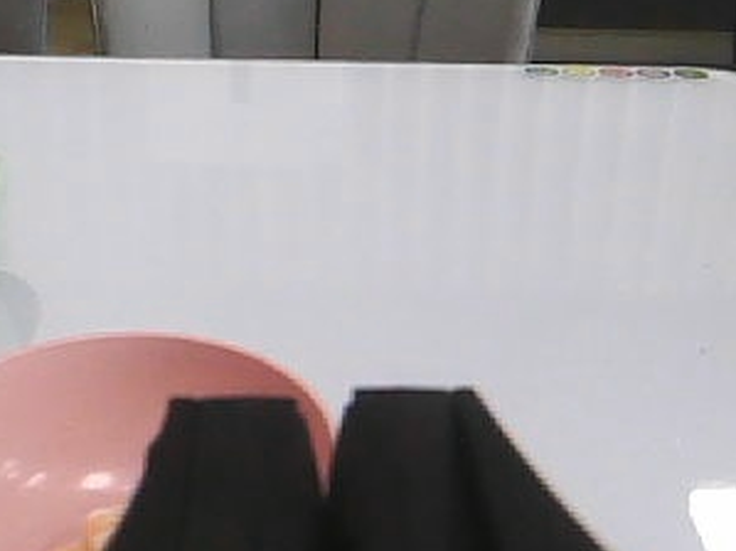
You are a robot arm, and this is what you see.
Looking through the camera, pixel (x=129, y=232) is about 0.621 m away.
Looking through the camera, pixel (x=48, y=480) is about 0.396 m away.
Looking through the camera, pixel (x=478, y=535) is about 0.093 m away.
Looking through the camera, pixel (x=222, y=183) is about 0.687 m away.
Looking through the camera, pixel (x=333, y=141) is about 0.756 m away.
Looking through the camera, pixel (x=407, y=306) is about 0.568 m away.
